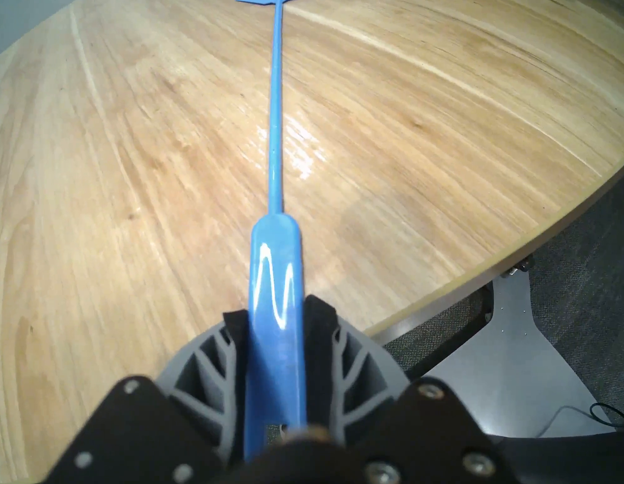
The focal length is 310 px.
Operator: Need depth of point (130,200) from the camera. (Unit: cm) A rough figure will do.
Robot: 16
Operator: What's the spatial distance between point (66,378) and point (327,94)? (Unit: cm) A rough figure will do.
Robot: 21
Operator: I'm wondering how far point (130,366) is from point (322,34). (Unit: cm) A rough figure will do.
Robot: 26
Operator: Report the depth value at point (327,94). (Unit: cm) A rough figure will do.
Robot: 19
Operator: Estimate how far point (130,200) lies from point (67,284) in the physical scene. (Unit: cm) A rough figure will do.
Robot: 6
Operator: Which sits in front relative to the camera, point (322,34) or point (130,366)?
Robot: point (130,366)
